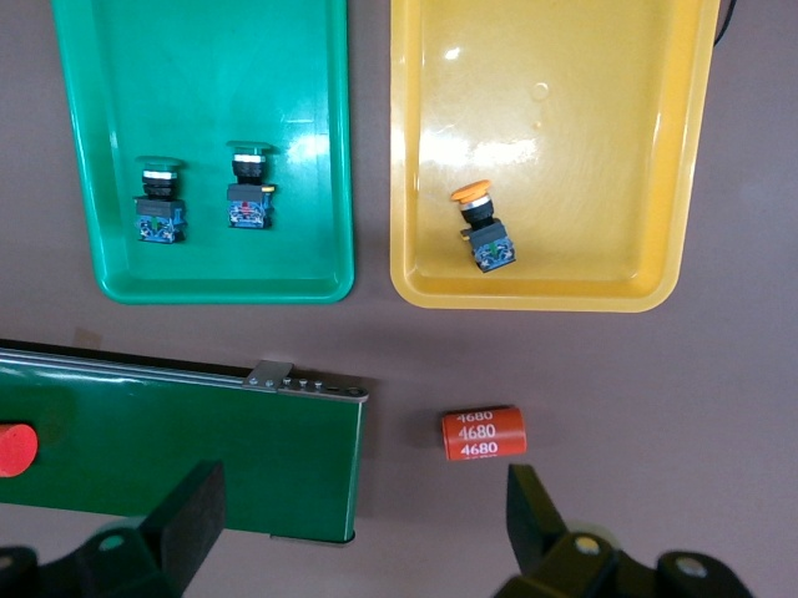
The horizontal direction the green tray at column 170, row 77 must move in the image to reach the yellow tray at column 566, row 102 is right.
Gripper direction (vertical, image) to get closer to the green tray at column 170, row 77: up.
